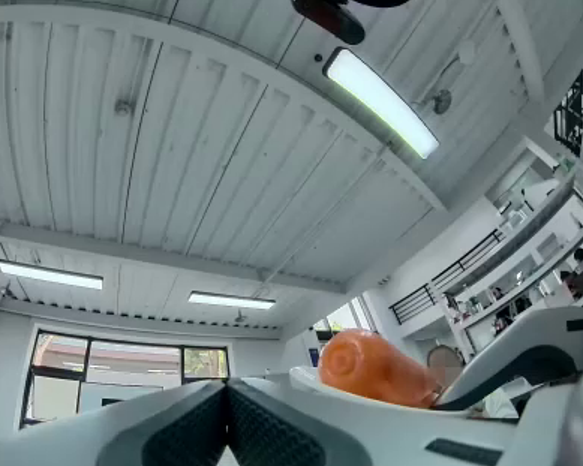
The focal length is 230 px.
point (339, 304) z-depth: 381 centimetres
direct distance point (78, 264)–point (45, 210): 86 centimetres
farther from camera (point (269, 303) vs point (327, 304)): point (327, 304)
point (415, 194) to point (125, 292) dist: 398 centimetres
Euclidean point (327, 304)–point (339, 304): 23 centimetres
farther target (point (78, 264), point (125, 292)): point (125, 292)
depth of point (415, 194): 277 centimetres
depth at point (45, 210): 132 centimetres
